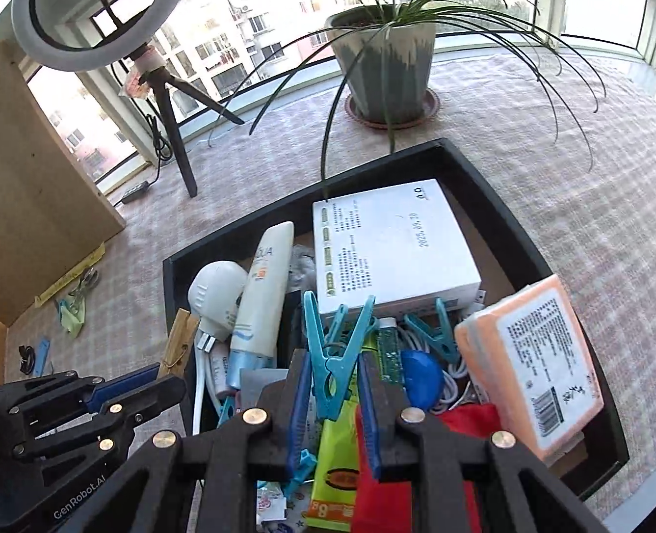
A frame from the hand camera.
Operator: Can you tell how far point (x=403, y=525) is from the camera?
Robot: about 12.5 cm
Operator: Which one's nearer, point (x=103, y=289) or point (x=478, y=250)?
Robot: point (x=478, y=250)
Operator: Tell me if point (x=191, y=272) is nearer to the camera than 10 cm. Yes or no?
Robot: no
